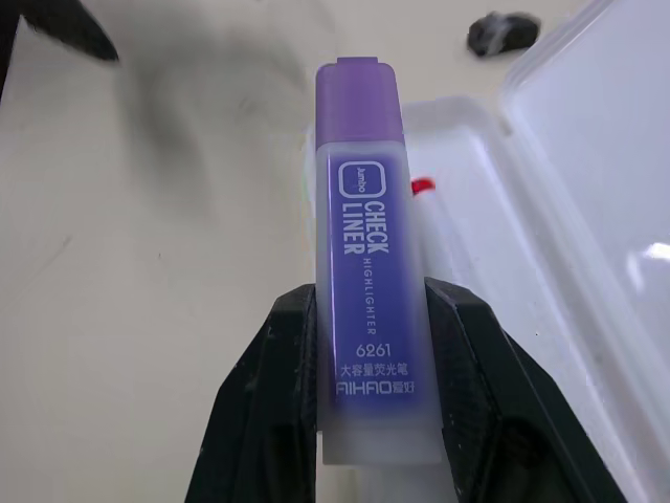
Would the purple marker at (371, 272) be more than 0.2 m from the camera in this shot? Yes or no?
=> No.
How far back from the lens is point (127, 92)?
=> 23.7 cm.
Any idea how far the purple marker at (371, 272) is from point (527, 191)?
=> 13.7 cm.
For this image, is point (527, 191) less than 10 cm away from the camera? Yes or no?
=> No.
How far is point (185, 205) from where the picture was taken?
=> 20.1 cm.
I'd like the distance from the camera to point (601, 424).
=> 15.1 cm.
